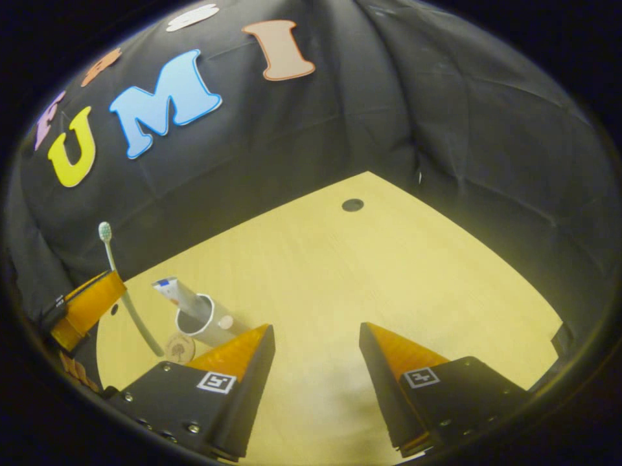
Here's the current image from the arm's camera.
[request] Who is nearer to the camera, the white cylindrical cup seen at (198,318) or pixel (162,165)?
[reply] the white cylindrical cup seen at (198,318)
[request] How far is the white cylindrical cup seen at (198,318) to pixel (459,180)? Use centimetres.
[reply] 70.8 centimetres
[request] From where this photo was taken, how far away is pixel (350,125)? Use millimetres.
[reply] 612 millimetres
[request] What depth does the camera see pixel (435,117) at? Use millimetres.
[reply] 431 millimetres
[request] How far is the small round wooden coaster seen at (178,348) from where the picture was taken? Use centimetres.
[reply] 29.1 centimetres
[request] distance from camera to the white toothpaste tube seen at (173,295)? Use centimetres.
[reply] 21.2 centimetres
